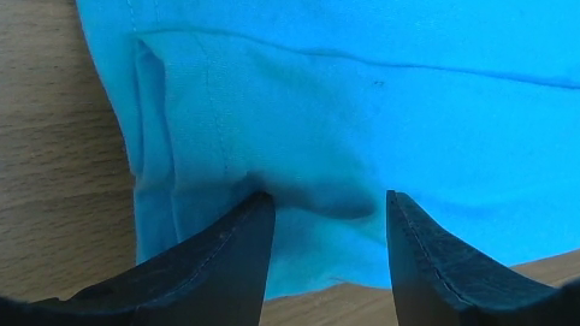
(1) need to line the fingers up with the cloth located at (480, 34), which way, left or right? Return JSON.
Solution: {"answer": "right"}
